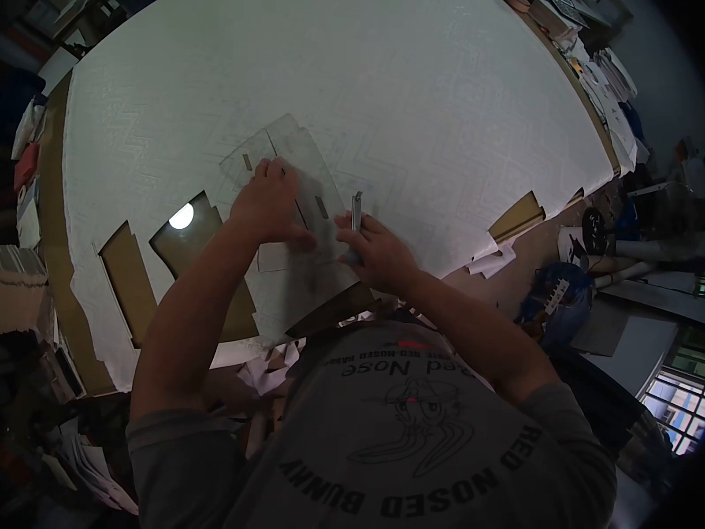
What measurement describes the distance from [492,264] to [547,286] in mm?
468

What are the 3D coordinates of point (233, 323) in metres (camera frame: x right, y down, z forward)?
(-0.205, 0.104, 0.430)

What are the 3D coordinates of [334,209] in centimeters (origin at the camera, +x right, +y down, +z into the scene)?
(-3.0, -9.0, 44.2)

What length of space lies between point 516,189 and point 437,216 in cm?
20.4

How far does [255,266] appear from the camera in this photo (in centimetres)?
44.0

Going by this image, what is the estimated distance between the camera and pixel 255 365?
131.6cm

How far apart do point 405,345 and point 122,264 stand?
576 mm

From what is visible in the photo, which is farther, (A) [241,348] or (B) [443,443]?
(A) [241,348]

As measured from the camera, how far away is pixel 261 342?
445mm

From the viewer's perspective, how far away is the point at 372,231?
0.411 metres

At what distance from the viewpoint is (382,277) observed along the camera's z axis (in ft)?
1.269

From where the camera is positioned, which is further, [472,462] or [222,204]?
[222,204]

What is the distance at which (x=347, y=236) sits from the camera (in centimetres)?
39.1

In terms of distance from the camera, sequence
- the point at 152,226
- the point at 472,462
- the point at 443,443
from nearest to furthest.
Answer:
the point at 472,462 → the point at 443,443 → the point at 152,226

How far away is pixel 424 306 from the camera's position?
0.382 metres

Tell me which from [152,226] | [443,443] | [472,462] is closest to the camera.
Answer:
[472,462]

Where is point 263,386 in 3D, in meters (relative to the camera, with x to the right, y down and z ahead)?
(-0.472, 0.674, 1.312)

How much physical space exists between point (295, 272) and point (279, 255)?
0.040 meters

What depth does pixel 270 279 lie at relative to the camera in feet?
1.453

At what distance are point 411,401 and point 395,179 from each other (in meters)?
0.351

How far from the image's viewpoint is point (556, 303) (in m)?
1.254

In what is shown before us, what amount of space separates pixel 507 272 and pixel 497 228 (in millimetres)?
1115
